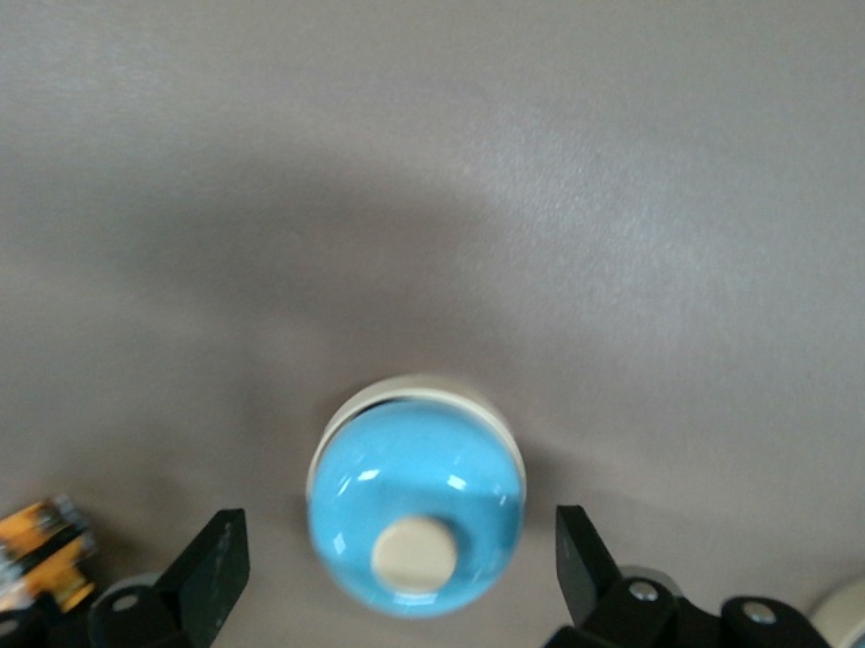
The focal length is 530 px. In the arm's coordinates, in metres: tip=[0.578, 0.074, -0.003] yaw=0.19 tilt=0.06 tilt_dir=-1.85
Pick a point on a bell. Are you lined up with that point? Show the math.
Bell: at (416, 516)
Going straight down, the gripper lands at: (401, 516)
Error right in the image ≈ 0.007 m
Error up in the image ≈ 0.023 m
Image right, in the arm's axes = (cos(yaw), sin(yaw)) = (cos(0.19), sin(0.19)) = (0.982, 0.189)
Image up, in the arm's axes = (-sin(yaw), cos(yaw)) = (-0.189, 0.982)
Move = error right × image right + error up × image up = 0.007 × (0.982, 0.189) + 0.023 × (-0.189, 0.982) = (0.003, 0.024) m
Goal = tip + move = (0.578, 0.074) + (0.003, 0.024) = (0.581, 0.098) m
Distance to move = √(0.003² + 0.024²) = 0.024 m
Lined up (within 0.02 m)? 0.024 ≥ 0.02, so no
